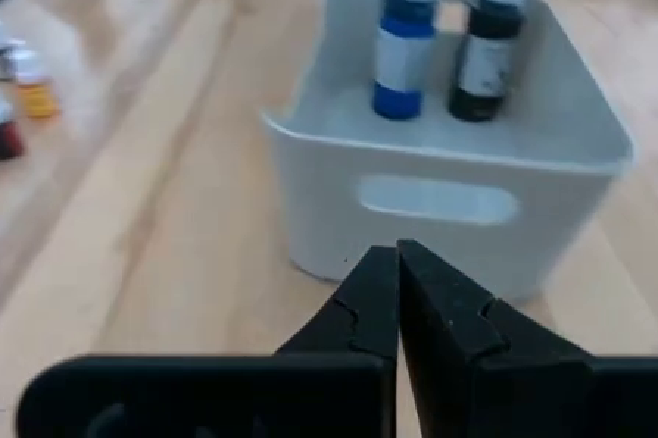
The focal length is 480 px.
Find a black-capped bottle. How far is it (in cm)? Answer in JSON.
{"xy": [483, 87], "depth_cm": 30.4}
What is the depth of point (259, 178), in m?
0.273
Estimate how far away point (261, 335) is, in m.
0.195
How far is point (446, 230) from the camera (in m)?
0.183
